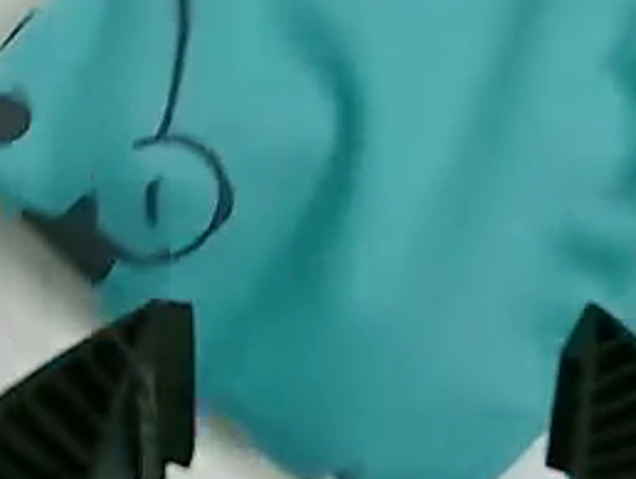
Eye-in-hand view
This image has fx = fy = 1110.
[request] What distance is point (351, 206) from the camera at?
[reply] About 227 mm.
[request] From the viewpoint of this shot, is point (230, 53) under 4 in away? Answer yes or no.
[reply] No.
